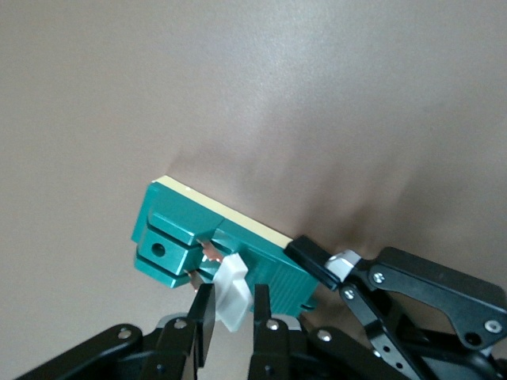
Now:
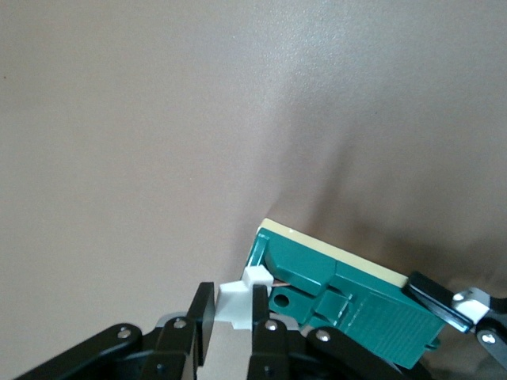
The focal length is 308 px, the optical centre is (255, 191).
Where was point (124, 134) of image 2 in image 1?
[30, 81]
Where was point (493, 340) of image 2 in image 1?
[352, 296]
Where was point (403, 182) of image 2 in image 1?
[294, 146]
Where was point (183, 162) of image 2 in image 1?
[88, 115]
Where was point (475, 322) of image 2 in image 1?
[342, 280]
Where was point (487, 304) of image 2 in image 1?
[354, 263]
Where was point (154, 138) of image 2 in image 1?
[60, 87]
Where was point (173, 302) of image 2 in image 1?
[77, 262]
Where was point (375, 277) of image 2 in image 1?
[261, 237]
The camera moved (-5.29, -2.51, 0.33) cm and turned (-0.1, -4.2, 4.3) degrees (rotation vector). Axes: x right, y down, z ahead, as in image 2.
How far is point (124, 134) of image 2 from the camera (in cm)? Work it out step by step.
Same point in image 1: (30, 81)
Lens distortion: small
Corrected for the turn = (30, 81) rotated by (0.1, 4.2, -4.3) degrees = (56, 101)
Shift in x = 56 − 124 = -68 px
Pixels from centre = 56 − 255 = -199 px
Depth = (focal length × move right − pixels from centre × move ahead) / shift = (308 × (-5.29) − (-199) × 0.33) / (-68) = (-1629.32 − (-65.67)) / (-68) = -1563.65 / (-68) = 23.0 cm
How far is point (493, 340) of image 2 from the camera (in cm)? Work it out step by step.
Same point in image 1: (352, 296)
Lens distortion: small
Corrected for the turn = (352, 296) rotated by (0.1, 4.2, -4.3) degrees = (385, 290)
Shift in x = 385 − 493 = -108 px
Pixels from centre = 385 − 255 = 130 px
Depth = (focal length × move right − pixels from centre × move ahead) / shift = (308 × (-5.29) − 130 × 0.33) / (-108) = (-1629.32 − 42.9) / (-108) = -1672.22 / (-108) = 15.5 cm
